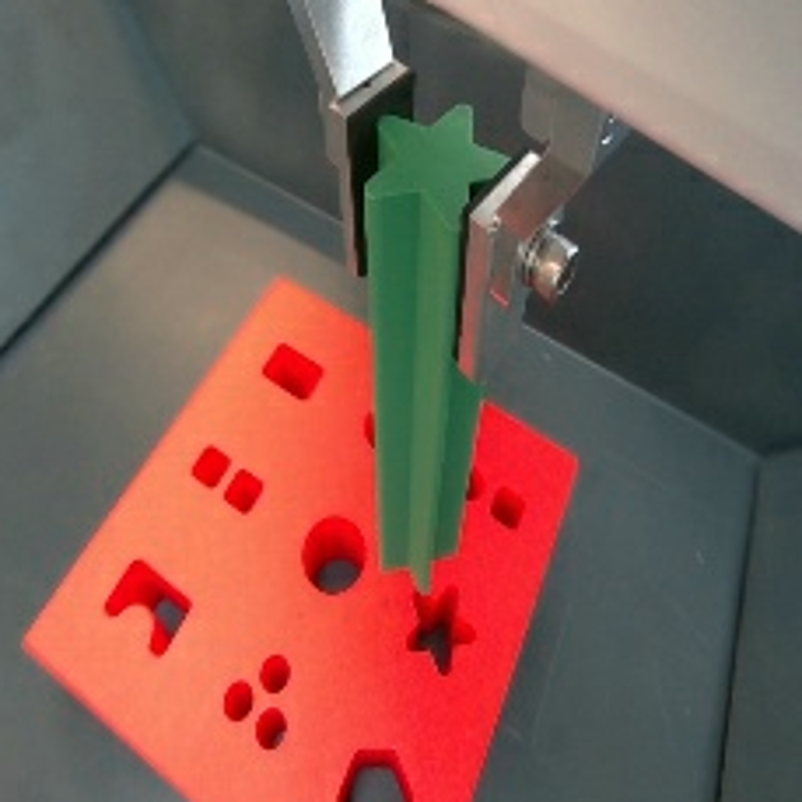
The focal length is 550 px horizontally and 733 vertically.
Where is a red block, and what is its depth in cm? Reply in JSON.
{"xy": [348, 453], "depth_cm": 33.9}
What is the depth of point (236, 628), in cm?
29.1
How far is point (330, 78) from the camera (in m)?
0.120
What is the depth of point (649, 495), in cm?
39.4
